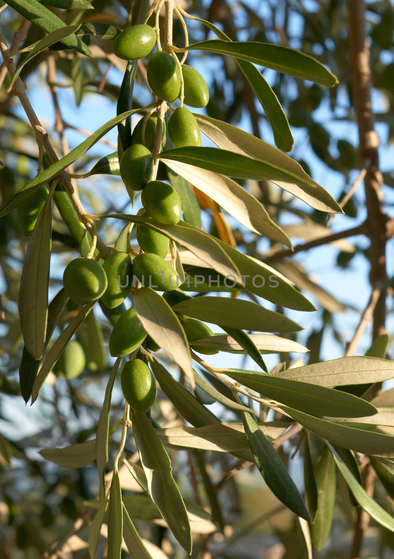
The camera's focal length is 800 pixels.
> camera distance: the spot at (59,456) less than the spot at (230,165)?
no
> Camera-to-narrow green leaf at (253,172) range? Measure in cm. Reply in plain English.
The narrow green leaf at (253,172) has a depth from the camera of 27.5 cm.
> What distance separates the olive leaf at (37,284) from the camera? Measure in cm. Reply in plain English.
Looking through the camera, the olive leaf at (37,284) is about 31.4 cm away.
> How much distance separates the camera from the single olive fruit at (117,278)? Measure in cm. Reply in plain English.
The depth of the single olive fruit at (117,278) is 30.1 cm.
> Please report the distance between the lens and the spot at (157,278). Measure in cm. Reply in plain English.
Relative to the camera, the spot at (157,278) sits at a depth of 29.8 cm.
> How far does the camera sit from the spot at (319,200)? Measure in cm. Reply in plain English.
Measured from the camera, the spot at (319,200) is 30.6 cm away.
